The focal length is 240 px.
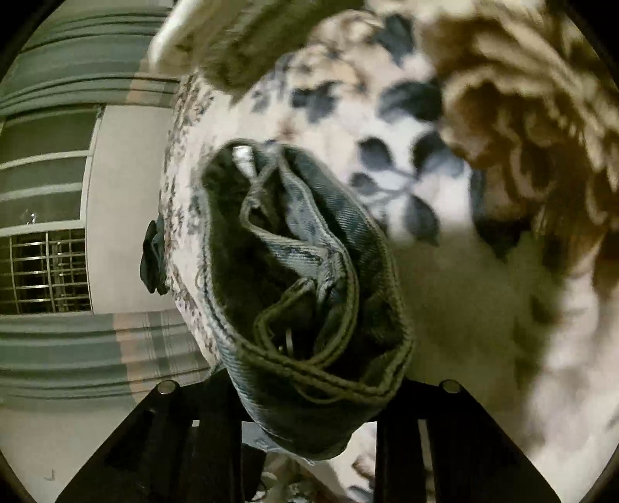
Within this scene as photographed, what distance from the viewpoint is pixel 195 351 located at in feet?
4.54

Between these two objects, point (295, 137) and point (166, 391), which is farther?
point (295, 137)

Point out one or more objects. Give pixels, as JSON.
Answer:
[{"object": "flowered sheet", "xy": [445, 271]}, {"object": "brown patterned blanket", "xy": [534, 116]}, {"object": "barred window", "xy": [47, 271]}, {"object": "jeans", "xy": [310, 290]}]

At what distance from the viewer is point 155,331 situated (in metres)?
1.25

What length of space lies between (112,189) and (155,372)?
3.998 feet

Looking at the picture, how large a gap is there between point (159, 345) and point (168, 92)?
1.67 meters

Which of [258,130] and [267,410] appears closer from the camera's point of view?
[267,410]

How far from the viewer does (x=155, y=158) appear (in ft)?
4.03

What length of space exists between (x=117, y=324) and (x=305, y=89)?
1.63m

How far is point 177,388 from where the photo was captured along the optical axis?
0.06 metres

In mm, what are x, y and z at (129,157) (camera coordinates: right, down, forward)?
(-1153, -673, 1113)

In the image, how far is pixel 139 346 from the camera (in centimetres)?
116.3

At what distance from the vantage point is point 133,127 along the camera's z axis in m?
1.06

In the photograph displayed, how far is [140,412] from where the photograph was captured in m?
0.05

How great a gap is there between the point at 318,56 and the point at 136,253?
1627mm

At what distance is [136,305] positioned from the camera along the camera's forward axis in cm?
130.3

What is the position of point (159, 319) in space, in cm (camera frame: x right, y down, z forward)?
(-95.1, 37.0, 128.4)

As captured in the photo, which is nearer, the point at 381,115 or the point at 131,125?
the point at 381,115
